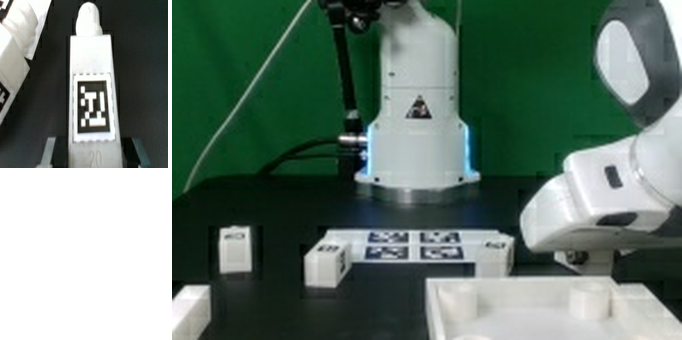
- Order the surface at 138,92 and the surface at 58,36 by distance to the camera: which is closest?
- The surface at 138,92.
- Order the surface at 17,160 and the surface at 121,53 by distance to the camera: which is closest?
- The surface at 17,160.
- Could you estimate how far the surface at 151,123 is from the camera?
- Around 100 millimetres.
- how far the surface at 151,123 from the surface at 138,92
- Around 18 millimetres.
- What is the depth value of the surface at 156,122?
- Around 100 millimetres.
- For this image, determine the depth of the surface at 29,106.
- Around 110 millimetres.
